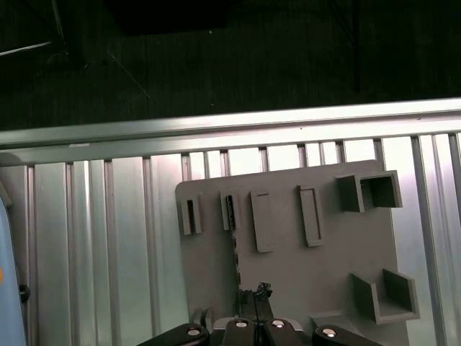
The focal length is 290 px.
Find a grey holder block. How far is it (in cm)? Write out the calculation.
Pixel: (392, 305)
Edge pixels: (354, 301), (415, 291)
Apparent size = sqrt((415 - 354)^2 + (301 - 291)^2) = 62 px
Real size ≈ 5.5 cm
Depth = focal length * real size / apparent size = 290 * 5.5 / 62 = 25.7 cm
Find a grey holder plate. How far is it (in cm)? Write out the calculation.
Pixel: (314, 238)
Edge pixels: (185, 276), (395, 251)
Apparent size = sqrt((395 - 185)^2 + (276 - 251)^2) = 211 px
Real size ≈ 20.7 cm
Depth = focal length * real size / apparent size = 290 * 20.7 / 211 = 28.5 cm
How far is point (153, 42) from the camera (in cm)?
117.0
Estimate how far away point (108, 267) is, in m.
0.28
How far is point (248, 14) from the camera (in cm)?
117.4
